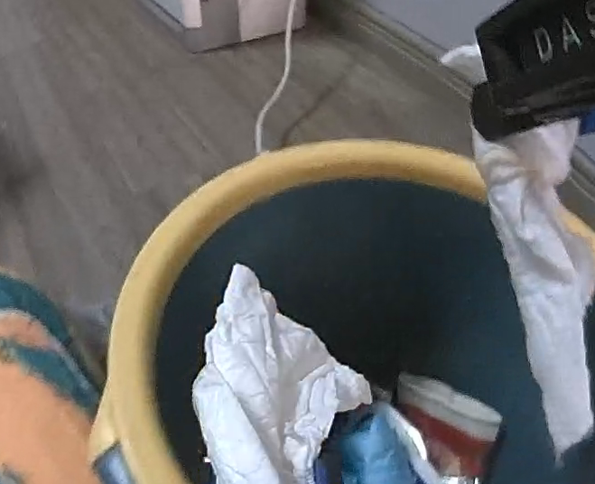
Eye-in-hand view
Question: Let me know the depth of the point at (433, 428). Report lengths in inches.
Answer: about 14.7 inches

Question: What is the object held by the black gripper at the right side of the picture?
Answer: It is a white tissue or a similar piece of soft white material.

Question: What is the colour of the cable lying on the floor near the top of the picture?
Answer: The cable is white.

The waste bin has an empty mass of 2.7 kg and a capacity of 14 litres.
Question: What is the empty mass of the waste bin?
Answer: The empty mass of the waste bin is 2.7 kg.

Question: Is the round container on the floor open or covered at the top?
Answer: Open at the top

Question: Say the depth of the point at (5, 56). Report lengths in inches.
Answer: about 39.2 inches

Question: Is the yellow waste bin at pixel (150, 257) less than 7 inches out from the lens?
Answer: no

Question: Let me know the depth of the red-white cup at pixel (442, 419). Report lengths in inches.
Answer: about 14.5 inches

